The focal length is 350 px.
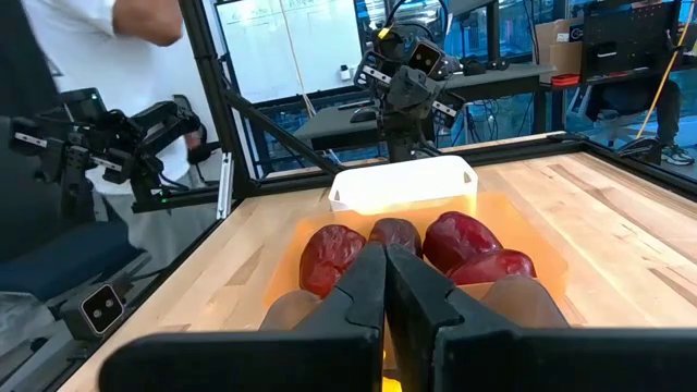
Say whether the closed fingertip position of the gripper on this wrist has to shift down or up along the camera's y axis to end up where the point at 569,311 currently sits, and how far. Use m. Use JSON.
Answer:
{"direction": "down", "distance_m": 0.086}

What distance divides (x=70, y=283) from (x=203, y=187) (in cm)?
102.0

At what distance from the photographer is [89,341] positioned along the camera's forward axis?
1.302ft

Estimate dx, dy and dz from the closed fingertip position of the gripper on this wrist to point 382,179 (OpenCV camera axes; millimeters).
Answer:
(31, -48, 463)

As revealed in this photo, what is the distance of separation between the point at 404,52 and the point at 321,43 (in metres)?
2.919

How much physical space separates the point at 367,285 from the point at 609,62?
2.595 meters

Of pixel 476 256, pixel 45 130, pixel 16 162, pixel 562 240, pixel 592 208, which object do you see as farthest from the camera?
pixel 16 162

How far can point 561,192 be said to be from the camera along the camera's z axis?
556 millimetres

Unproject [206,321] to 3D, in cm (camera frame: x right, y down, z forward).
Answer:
(-16.8, 13.9, 39.2)

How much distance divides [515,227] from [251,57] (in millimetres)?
3399

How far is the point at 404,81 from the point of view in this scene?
1.718ft

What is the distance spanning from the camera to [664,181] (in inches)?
20.30

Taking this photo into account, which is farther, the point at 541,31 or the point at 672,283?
the point at 541,31

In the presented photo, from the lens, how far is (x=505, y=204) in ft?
1.334

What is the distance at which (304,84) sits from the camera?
3.352m

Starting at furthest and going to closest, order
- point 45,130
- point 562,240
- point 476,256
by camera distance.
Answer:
1. point 45,130
2. point 562,240
3. point 476,256

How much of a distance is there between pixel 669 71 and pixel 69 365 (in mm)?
2859

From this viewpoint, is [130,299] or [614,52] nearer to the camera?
[130,299]

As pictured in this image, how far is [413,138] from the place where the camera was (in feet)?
2.419

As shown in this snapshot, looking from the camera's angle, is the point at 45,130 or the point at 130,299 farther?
the point at 45,130

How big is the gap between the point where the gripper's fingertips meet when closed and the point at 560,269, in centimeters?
22.5

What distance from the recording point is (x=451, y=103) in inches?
22.98

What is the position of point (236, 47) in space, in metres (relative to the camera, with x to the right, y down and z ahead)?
(-1.114, -1.389, 3.255)

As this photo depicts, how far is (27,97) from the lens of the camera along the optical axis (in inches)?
65.82

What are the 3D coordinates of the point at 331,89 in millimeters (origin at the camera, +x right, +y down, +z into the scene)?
(-244, -1026, 3370)

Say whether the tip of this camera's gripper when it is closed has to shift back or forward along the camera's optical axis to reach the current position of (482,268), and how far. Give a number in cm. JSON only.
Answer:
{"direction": "forward", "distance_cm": 19.1}

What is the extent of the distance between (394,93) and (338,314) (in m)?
0.507
